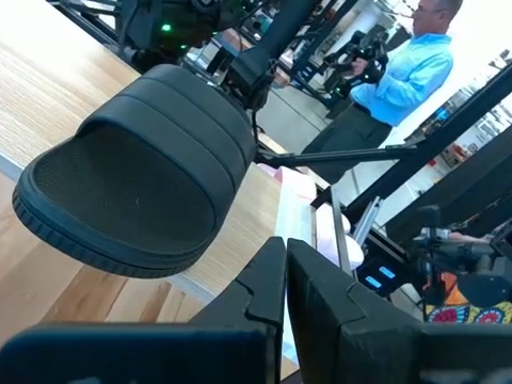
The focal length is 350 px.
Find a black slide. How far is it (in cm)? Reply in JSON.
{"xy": [123, 196], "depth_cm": 17.2}
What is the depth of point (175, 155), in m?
0.182
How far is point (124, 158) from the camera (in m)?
0.181
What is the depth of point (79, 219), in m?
0.146
